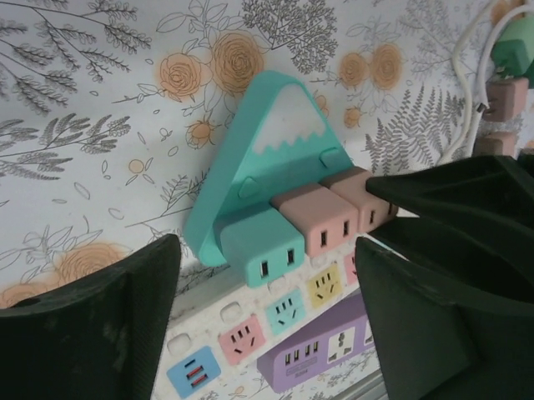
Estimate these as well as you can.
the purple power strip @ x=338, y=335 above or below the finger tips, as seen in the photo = below
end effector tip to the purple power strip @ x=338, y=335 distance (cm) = 21.3
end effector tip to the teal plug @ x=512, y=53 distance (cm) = 38.3
